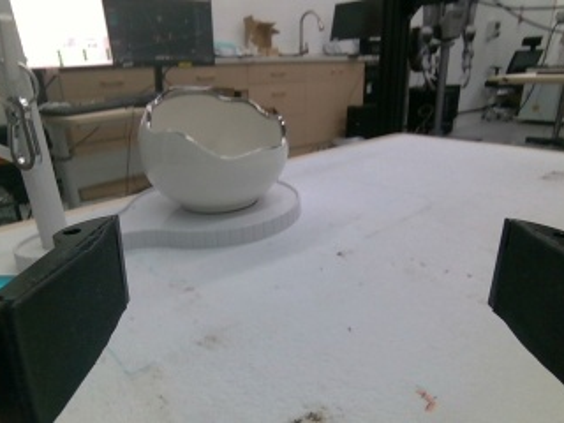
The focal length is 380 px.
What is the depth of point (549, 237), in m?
0.079
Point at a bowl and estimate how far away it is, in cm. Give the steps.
Position in the image: (221, 163)
Endpoints: (140, 132), (279, 172)
Span in the image = √((279 - 140)² + (172 - 132)²) = 145 px
Physical span ≈ 12.1 cm
Depth = focal length × physical span / span in the image = 380 × 12.1 / 145 = 31.7 cm
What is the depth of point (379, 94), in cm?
154.5
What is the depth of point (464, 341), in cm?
19.8
